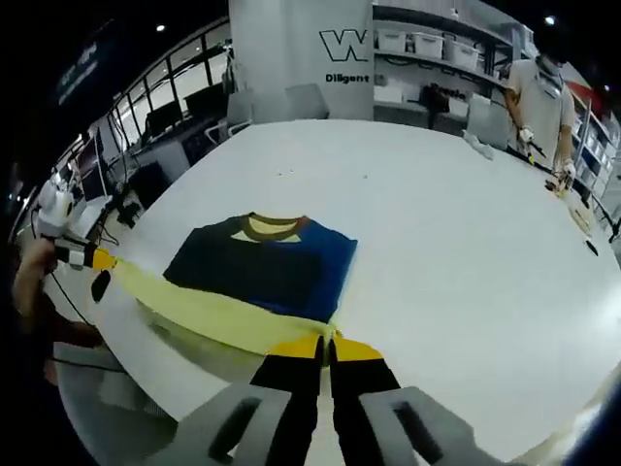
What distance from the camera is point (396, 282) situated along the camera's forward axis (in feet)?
0.943

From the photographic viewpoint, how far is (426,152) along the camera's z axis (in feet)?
1.941

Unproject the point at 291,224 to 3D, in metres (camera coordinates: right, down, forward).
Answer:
(-0.056, -0.033, 0.384)

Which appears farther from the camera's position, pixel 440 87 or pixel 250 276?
pixel 440 87

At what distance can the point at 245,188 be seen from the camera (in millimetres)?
505

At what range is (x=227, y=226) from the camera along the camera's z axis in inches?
15.75

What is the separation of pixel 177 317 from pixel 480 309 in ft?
1.273

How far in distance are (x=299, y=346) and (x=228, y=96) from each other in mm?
2770

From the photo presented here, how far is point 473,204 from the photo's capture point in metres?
0.397

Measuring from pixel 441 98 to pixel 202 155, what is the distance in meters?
2.599

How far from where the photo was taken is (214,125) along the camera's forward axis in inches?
72.29

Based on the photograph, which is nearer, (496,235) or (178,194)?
(496,235)

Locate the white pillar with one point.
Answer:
(302, 58)

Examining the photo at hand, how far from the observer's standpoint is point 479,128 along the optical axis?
126.1 cm

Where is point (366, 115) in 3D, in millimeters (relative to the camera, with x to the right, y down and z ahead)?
(562, -1581, 2144)

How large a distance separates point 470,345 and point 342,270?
227 millimetres

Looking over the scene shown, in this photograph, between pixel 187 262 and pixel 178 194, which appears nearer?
pixel 187 262

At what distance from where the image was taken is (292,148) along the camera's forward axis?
26.13 inches
